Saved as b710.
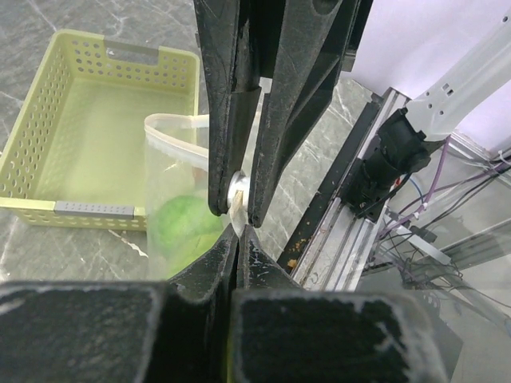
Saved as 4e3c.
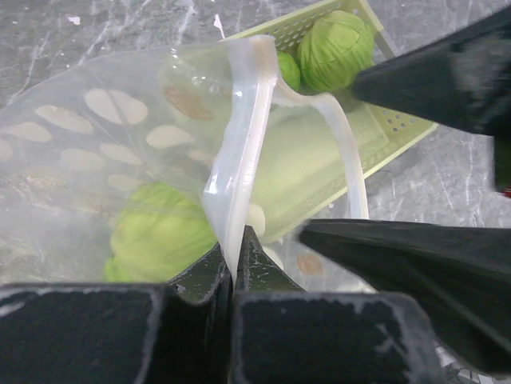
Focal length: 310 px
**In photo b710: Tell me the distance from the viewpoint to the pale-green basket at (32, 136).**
391 millimeters

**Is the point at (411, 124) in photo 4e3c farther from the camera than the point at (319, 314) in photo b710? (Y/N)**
Y

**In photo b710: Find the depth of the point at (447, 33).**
622 millimeters

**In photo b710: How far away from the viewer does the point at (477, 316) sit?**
818 millimeters

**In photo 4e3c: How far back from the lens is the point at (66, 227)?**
334 millimeters

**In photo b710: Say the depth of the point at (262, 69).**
140 millimeters

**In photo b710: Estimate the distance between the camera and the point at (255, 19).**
119 millimeters

